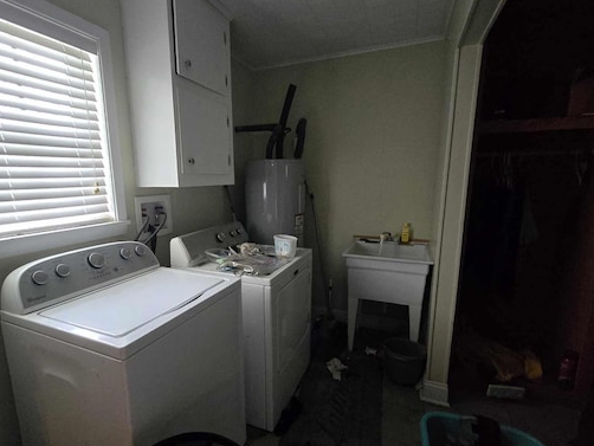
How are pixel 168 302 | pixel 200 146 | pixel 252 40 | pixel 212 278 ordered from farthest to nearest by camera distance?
pixel 252 40
pixel 200 146
pixel 212 278
pixel 168 302

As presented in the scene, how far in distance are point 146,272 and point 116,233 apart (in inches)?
11.0

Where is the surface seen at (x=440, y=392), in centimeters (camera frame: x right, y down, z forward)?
(85, 102, 181)

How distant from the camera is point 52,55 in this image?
45.4 inches

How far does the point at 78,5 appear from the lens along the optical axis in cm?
123

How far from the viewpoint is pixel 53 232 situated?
1.13 m

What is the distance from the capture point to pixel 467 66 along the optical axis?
1561 mm

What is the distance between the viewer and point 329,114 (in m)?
2.56

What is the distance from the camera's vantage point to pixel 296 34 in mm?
2077

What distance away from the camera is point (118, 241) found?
54.0 inches

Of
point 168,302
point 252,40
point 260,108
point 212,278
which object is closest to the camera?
point 168,302

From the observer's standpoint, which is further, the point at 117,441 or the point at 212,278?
the point at 212,278

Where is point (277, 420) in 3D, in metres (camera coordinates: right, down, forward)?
(-0.12, 1.08, 1.56)

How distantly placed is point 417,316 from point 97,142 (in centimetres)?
221

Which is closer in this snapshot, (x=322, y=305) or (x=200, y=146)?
(x=200, y=146)

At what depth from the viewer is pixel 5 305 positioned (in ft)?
2.98

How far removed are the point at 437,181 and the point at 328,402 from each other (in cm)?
167

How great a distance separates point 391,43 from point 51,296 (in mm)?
2634

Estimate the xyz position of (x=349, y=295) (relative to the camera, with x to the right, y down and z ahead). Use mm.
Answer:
(383, 551, 2237)

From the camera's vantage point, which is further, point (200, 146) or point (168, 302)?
point (200, 146)

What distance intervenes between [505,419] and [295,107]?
8.49 feet

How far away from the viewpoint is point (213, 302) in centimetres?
107

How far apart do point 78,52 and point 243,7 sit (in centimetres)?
94
